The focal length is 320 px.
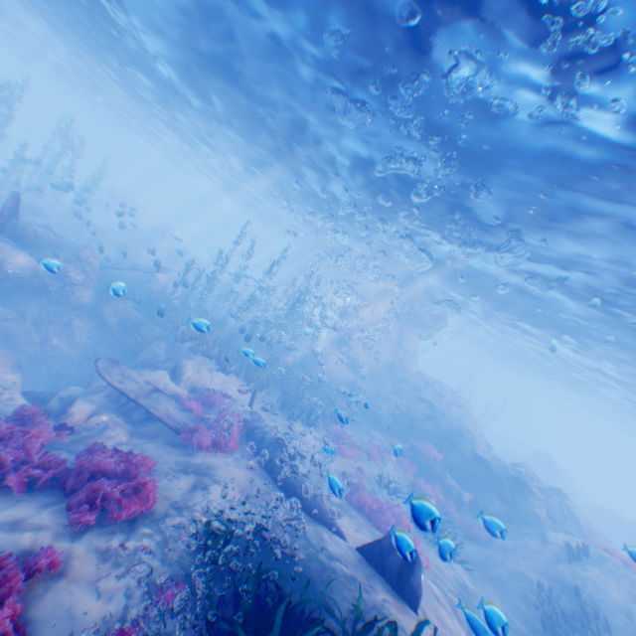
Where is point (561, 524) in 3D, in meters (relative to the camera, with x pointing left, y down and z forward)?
(-13.07, 11.04, 17.03)

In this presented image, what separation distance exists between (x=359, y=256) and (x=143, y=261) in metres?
19.8

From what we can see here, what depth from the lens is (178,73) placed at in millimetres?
17188

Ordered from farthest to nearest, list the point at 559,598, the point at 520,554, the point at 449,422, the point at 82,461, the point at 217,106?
the point at 449,422 → the point at 217,106 → the point at 520,554 → the point at 559,598 → the point at 82,461

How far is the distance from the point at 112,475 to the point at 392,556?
579cm

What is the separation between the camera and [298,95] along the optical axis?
1273 cm

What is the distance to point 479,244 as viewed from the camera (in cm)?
1608

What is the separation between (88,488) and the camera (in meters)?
5.23

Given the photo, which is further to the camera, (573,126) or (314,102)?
(314,102)

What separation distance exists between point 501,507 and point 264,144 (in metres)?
24.9

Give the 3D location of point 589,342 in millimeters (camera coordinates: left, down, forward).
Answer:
(-17227, 1543, 20156)

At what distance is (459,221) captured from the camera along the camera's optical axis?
14914mm

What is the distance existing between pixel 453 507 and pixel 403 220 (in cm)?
1602

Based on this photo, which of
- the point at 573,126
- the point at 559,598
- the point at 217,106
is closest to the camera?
the point at 573,126

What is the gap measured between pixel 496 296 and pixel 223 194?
44110 mm

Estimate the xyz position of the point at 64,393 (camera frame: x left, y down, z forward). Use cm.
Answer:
(843, 249, 1056)

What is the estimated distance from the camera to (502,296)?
70.3 ft

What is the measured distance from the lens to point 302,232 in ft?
138

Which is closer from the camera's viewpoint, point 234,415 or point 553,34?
point 553,34

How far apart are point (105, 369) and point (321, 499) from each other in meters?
7.60

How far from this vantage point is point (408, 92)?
368 inches

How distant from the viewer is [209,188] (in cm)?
5388

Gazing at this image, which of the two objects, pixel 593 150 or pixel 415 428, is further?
pixel 415 428
